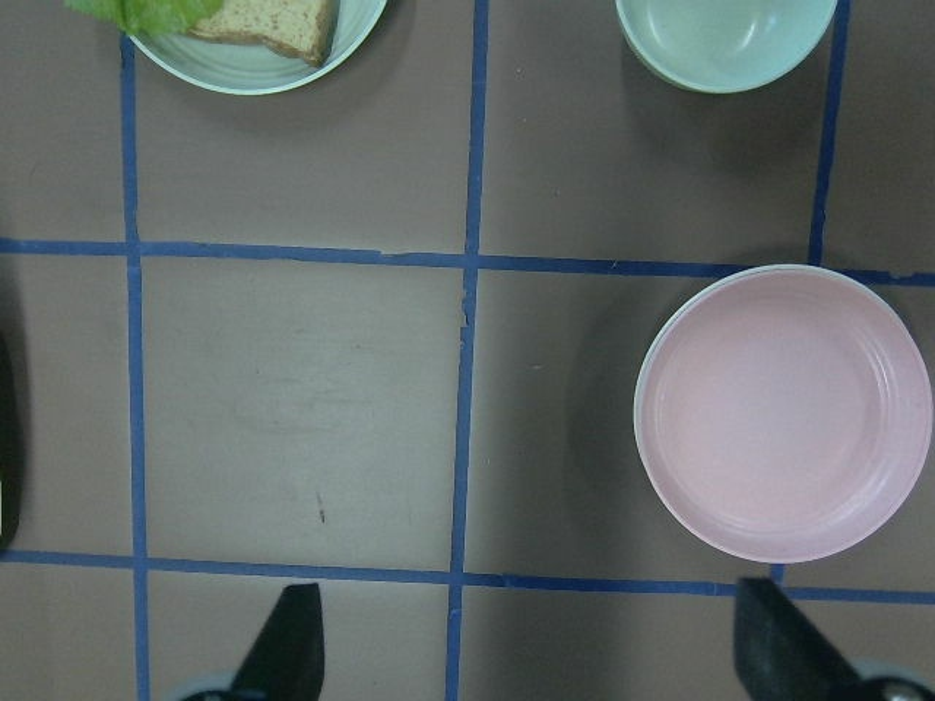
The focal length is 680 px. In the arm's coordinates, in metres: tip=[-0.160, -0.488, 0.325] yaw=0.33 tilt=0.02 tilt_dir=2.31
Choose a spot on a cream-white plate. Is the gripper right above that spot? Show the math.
Cream-white plate: pixel (231, 69)
Going straight down, the gripper lands at: (495, 386)
Gap right in the picture ≈ -0.174 m
Gap up in the picture ≈ 0.223 m
Picture right, in the arm's axes = (cos(yaw), sin(yaw)) = (cos(0.33), sin(0.33)) = (0.946, 0.324)
Picture up, in the arm's axes = (-sin(yaw), cos(yaw)) = (-0.324, 0.946)
Move = gap right · picture right + gap up · picture up = -0.174 · (0.946, 0.324) + 0.223 · (-0.324, 0.946) = (-0.237, 0.155) m
New position = tip + move = (-0.160, -0.488) + (-0.237, 0.155) = (-0.397, -0.333) m
Distance to move = √((-0.237)² + 0.155²) = 0.283 m
Lined up (within 0.02 m)? 0.283 ≥ 0.02, so no
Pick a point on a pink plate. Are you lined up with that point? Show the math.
Pink plate: pixel (783, 402)
Going straight down, the gripper lands at: (495, 386)
Gap right in the picture ≈ 0.206 m
Gap up in the picture ≈ -0.015 m
Picture right, in the arm's axes = (cos(yaw), sin(yaw)) = (cos(0.33), sin(0.33)) = (0.946, 0.324)
Picture up, in the arm's axes = (-sin(yaw), cos(yaw)) = (-0.324, 0.946)
Move = gap right · picture right + gap up · picture up = 0.206 · (0.946, 0.324) + (-0.015) · (-0.324, 0.946) = (0.200, 0.053) m
New position = tip + move = (-0.160, -0.488) + (0.200, 0.053) = (0.040, -0.435) m
Distance to move = √(0.200² + 0.053²) = 0.207 m
Lined up (within 0.02 m)? 0.207 ≥ 0.02, so no
